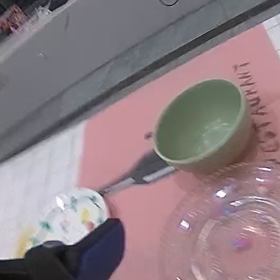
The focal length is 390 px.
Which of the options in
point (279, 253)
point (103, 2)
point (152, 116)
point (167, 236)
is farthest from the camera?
point (103, 2)

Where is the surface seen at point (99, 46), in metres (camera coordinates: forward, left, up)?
(1.546, 0.172, 0.368)

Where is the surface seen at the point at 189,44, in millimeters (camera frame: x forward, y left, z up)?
(1321, -163, 329)

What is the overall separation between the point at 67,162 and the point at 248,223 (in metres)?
0.31

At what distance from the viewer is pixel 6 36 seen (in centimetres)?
178.6

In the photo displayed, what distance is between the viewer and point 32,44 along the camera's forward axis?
1.54 metres

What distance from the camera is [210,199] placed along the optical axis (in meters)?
0.35

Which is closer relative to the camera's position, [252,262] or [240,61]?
[252,262]

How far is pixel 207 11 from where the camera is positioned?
1386mm

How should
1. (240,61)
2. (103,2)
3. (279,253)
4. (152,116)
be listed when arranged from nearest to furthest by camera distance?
(279,253) < (240,61) < (152,116) < (103,2)

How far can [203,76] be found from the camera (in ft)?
1.55

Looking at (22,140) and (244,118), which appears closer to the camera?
(244,118)

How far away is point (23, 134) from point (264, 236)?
1.58 meters

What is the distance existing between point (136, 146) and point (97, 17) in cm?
109.8

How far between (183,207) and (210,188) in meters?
0.03

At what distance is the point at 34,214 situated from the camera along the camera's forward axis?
1.750 feet

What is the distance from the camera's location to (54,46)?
5.079ft

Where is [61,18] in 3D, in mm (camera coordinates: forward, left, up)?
(1459, 319, 461)

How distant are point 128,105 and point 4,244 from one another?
272 mm

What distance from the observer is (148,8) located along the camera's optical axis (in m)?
1.42

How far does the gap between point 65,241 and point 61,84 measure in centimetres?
130.6

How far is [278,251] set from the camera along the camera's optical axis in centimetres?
28.3

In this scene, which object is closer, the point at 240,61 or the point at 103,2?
the point at 240,61
